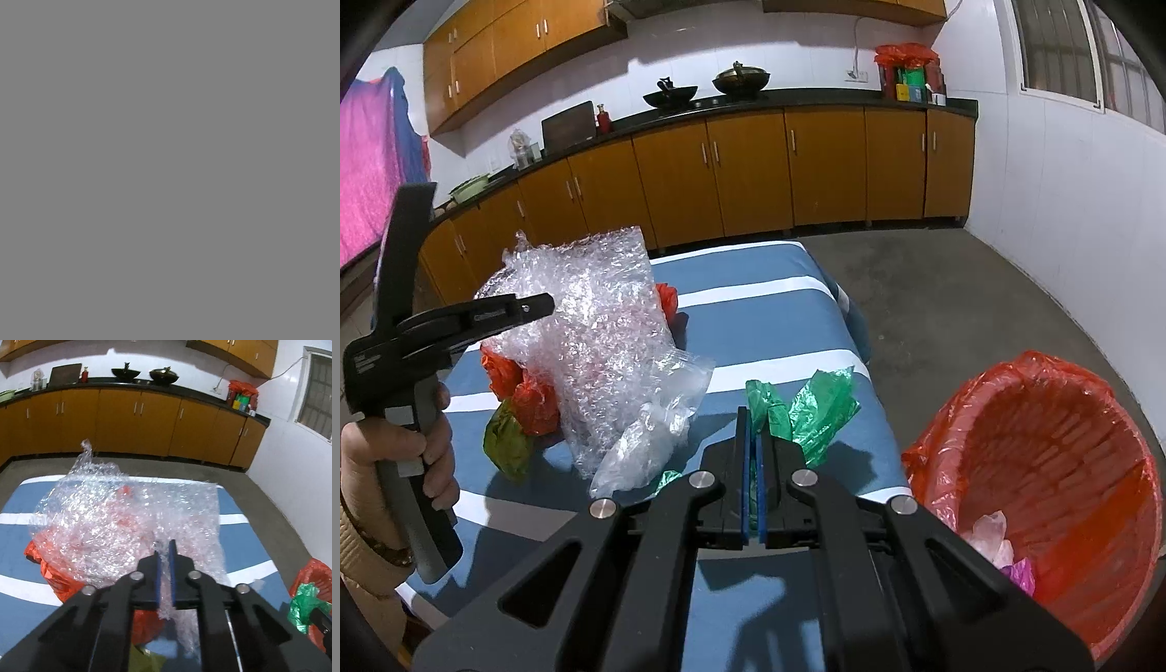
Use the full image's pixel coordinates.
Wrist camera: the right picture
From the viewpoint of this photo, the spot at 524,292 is 0.22 metres away.
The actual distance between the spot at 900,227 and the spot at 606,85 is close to 2.09 metres.
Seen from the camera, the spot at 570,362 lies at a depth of 0.22 metres.
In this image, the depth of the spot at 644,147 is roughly 1.30 metres.
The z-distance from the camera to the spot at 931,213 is 1.58 metres.
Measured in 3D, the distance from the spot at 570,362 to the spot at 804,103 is 1.56 metres.
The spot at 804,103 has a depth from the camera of 1.21 metres.
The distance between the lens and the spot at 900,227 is 1.69 metres.
